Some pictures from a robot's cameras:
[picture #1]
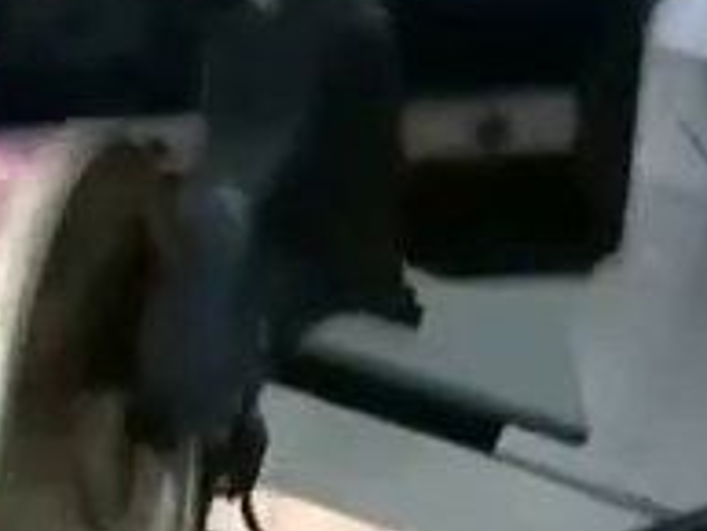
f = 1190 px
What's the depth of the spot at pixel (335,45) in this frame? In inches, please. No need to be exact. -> 8
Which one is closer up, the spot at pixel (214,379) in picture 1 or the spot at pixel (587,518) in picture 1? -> spot at pixel (214,379) in picture 1
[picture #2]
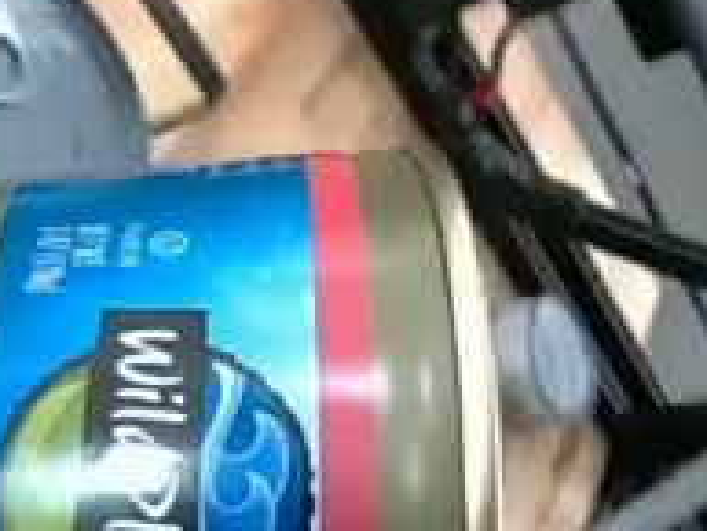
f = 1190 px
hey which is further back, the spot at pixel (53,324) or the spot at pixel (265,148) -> spot at pixel (265,148)
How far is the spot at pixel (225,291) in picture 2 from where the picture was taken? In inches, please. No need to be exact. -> 4
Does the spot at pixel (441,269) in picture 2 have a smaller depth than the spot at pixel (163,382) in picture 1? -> yes
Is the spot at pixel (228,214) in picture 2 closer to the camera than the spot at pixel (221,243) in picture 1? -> yes
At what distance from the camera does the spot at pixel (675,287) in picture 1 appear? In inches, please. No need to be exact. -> 185
